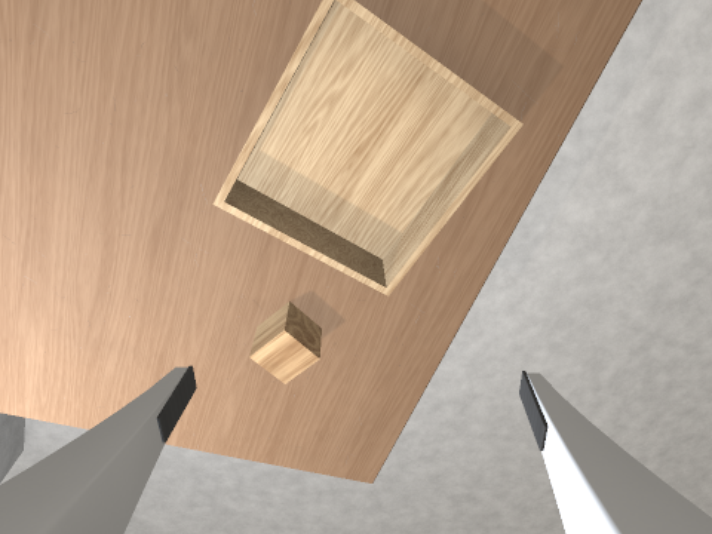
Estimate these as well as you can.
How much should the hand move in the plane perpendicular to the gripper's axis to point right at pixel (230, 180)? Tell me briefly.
4.0in left and 0.3in up in the gripper's own frame.

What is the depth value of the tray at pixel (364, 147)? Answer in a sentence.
Its depth is about 14.7in.

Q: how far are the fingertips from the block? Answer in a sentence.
It measures 10.9in.

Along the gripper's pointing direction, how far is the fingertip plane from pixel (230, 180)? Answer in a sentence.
Pixel (230, 180) is 8.0in ahead.

